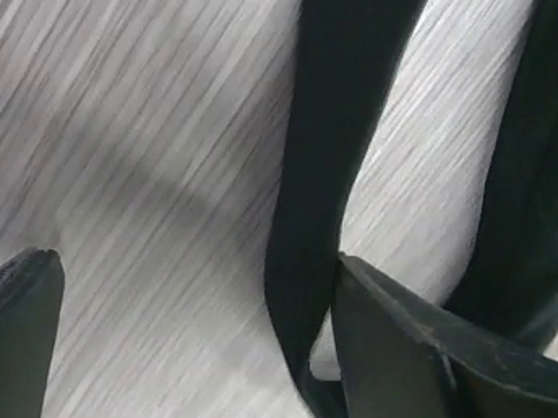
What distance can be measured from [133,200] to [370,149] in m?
0.062

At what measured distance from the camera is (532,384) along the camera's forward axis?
75 mm

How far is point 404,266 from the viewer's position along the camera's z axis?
19.2 centimetres

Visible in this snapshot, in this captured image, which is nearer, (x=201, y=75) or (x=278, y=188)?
(x=201, y=75)

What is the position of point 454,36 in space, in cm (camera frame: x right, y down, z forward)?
(4.2, -4.2, 15.8)

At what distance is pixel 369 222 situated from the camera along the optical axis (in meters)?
0.179

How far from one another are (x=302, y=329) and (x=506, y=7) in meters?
0.101

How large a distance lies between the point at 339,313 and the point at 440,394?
56mm

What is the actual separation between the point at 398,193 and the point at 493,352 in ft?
0.296

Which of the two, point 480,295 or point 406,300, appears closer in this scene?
point 406,300

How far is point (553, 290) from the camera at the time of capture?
20.0cm

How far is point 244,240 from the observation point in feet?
0.554

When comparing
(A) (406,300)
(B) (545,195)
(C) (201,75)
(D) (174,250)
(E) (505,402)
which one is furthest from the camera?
(B) (545,195)

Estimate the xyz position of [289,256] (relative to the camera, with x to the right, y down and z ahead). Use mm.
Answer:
(2, 13, 174)

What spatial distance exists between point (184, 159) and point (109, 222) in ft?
0.080

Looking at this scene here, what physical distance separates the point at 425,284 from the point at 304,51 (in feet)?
0.286

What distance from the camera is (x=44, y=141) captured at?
0.138 metres

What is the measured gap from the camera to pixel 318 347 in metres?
0.197

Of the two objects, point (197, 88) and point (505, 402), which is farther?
point (197, 88)

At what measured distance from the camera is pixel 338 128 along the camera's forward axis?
15.8 centimetres

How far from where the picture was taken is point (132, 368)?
0.179 metres

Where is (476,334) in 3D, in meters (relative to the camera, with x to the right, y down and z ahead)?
(0.029, 0.018, 0.098)

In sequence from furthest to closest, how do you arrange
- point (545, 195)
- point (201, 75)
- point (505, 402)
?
1. point (545, 195)
2. point (201, 75)
3. point (505, 402)
